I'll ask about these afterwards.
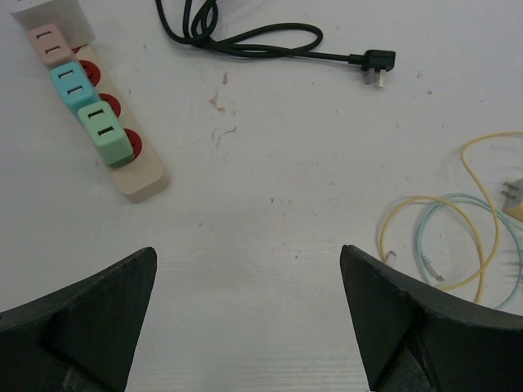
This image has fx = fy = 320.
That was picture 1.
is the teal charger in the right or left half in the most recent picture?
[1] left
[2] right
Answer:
1
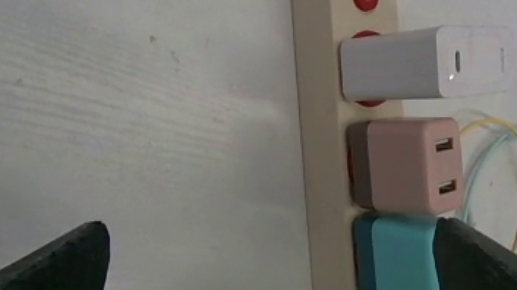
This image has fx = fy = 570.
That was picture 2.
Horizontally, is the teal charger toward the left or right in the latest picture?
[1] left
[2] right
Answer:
2
